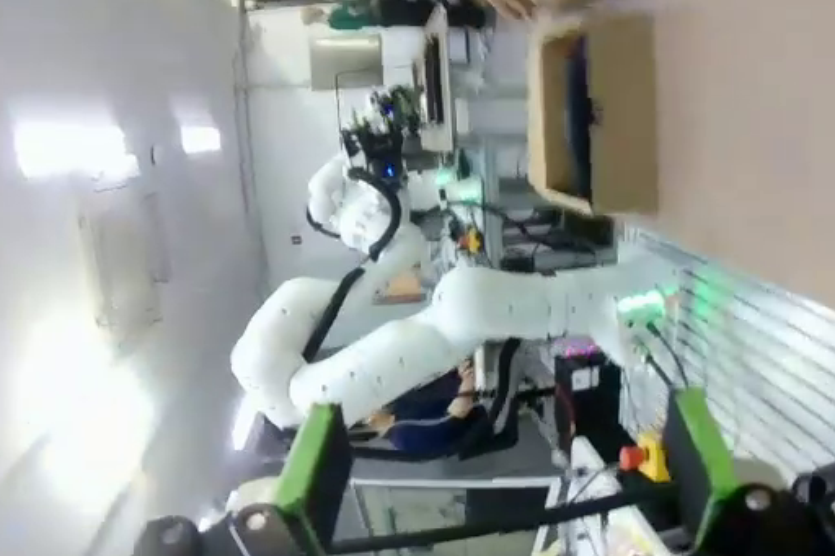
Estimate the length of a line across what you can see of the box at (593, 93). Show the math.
Actual span ≈ 22.7 cm
Edges: (593, 15), (593, 212)
Apparent span = 212 − 15 = 197 px
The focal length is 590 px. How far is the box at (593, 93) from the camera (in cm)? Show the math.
Depth = focal length × actual span ÷ apparent span = 590 × 22.7 ÷ 197 = 68.0 cm
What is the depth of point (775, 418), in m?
0.671
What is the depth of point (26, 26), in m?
1.968
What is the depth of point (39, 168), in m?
2.090
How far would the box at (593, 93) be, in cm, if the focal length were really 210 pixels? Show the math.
Depth = focal length × actual span ÷ apparent span = 210 × 22.7 ÷ 197 = 24.2 cm
